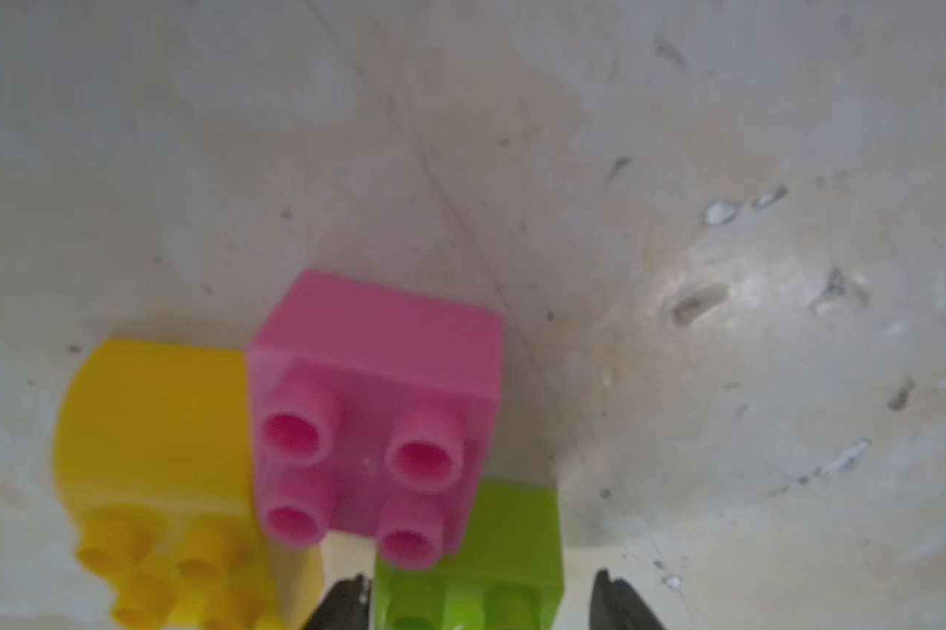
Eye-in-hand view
Dragging a cursor across the photo from the left edge to the right edge, which would it pass first, the lime brick at [471, 581] or the yellow brick at [158, 451]?
the yellow brick

If the pink brick at [370, 398] were turned to face away from the yellow brick at [158, 451], which way would it face in the image, right or left?
right

